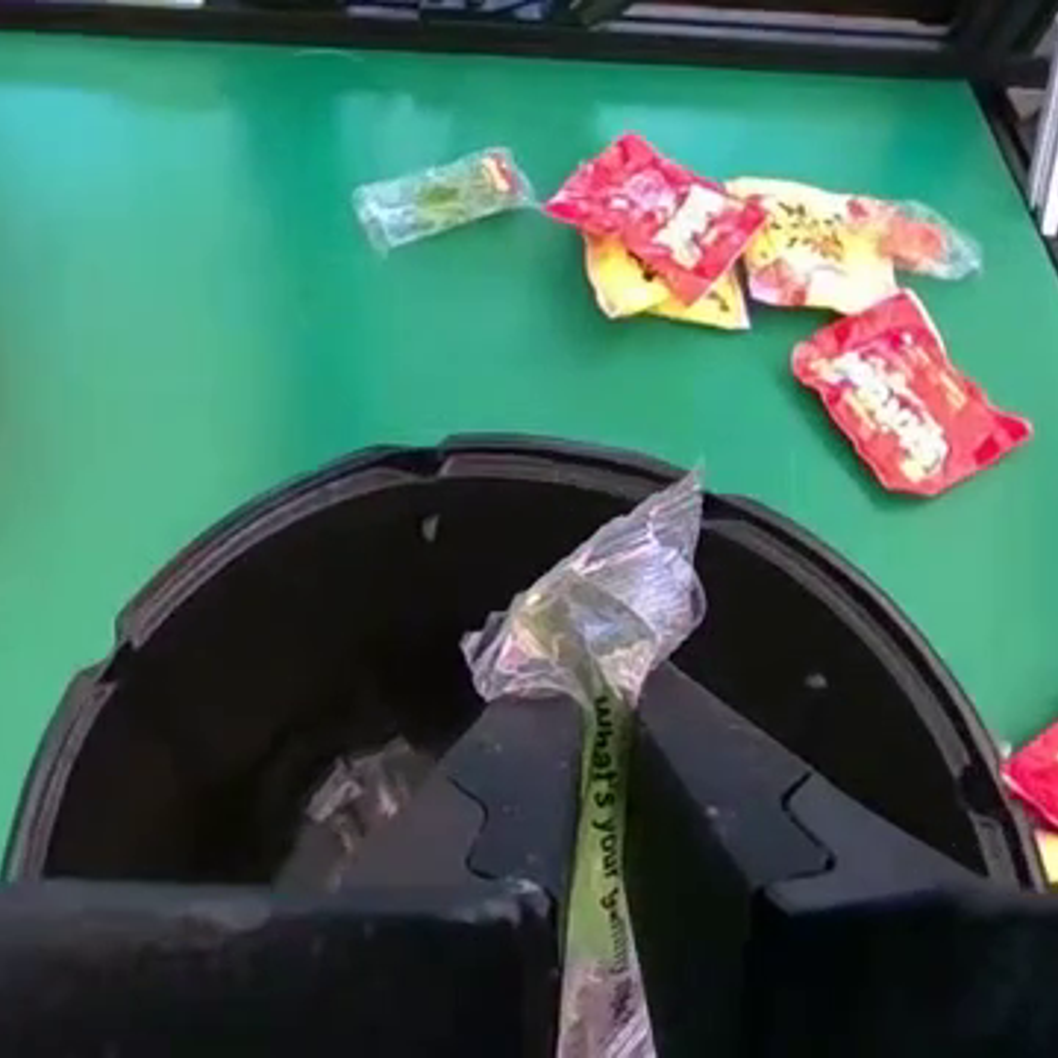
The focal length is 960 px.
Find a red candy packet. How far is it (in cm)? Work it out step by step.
Pixel: (630, 195)
Opposite edges: (585, 164), (734, 263)
Size in pixels = √((734 − 585)² + (263 − 164)²) = 179 px
Actual size ≈ 7.6 cm
Depth = focal length × actual size / size in pixels = 960 × 7.6 / 179 = 40.8 cm
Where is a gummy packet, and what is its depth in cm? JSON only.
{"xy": [409, 207], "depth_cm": 40.4}
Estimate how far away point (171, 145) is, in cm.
40.8
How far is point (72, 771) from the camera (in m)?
0.16
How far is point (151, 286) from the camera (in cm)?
37.2
